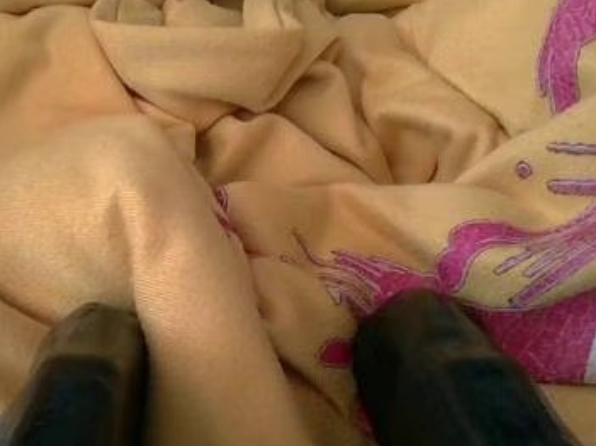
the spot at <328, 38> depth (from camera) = 5.3 in
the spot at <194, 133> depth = 4.7 in
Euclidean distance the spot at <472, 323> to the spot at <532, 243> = 0.7 in
